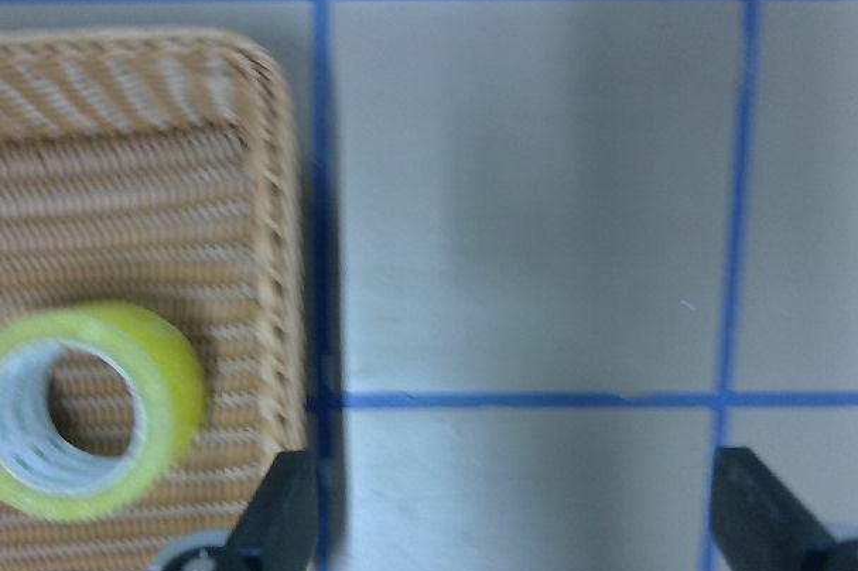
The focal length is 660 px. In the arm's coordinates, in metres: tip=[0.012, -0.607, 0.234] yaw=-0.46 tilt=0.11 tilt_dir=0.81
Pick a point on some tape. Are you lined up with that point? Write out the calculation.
Tape: pixel (51, 481)
Spot straight below the gripper: (480, 331)
Gap right in the image ≈ -0.226 m
Gap up in the image ≈ -0.067 m
Image right, in the arm's axes = (cos(yaw), sin(yaw)) = (cos(-0.46), sin(-0.46)) = (0.896, -0.444)
Image up, in the arm's axes = (-sin(yaw), cos(yaw)) = (0.444, 0.896)
Move = gap right · image right + gap up · image up = -0.226 · (0.896, -0.444) + (-0.067) · (0.444, 0.896) = (-0.232, 0.040) m
Goal = tip + move = (0.012, -0.607) + (-0.232, 0.040) = (-0.220, -0.567) m
Distance to move = √((-0.232)² + 0.040²) = 0.235 m
Lined up (within 0.02 m)? 0.235 ≥ 0.02, so no
